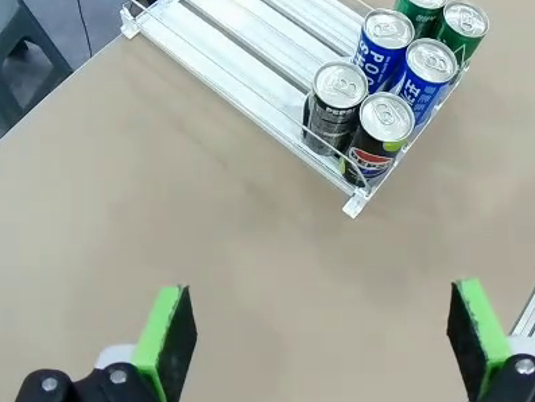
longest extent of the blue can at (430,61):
6.7 centimeters.
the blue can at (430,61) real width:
4.2 centimeters.
